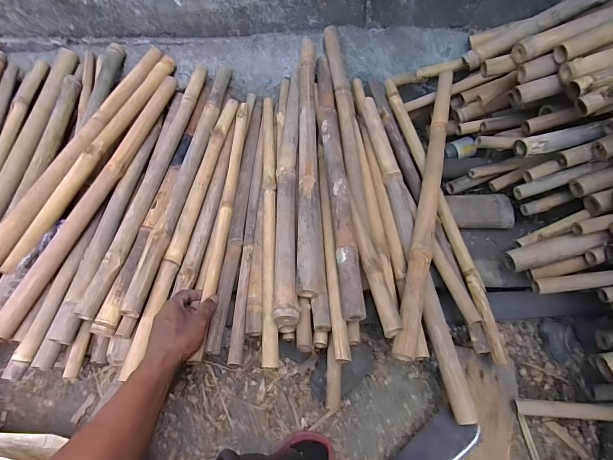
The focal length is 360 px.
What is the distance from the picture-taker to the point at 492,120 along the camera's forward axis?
0.766 metres

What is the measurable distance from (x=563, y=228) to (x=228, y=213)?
0.602 m

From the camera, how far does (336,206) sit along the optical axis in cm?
64.2

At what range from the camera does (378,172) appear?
74.3cm

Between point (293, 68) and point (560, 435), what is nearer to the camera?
point (560, 435)

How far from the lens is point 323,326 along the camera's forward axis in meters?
0.573

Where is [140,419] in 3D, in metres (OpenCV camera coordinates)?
(-0.186, 0.212, 0.393)

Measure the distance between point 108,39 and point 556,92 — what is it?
101.9cm

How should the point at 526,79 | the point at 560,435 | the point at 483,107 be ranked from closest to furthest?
the point at 560,435
the point at 526,79
the point at 483,107

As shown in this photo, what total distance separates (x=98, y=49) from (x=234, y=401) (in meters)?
0.934

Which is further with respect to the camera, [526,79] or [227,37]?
[227,37]

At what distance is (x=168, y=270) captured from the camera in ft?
2.110

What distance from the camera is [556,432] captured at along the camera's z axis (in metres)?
0.603

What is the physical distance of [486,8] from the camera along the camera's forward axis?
31.99 inches

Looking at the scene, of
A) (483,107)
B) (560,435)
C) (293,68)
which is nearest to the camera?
(560,435)

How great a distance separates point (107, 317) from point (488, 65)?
0.825 meters

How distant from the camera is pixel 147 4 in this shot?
2.754 feet

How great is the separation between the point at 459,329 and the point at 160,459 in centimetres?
59.3

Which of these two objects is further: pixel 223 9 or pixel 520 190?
pixel 223 9

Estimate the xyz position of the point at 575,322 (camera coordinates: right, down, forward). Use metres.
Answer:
(0.485, 0.166, 0.662)

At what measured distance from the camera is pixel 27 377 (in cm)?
69.0

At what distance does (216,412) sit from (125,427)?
0.973ft

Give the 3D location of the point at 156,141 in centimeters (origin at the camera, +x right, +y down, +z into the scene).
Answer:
(-35.0, -20.5, 81.7)
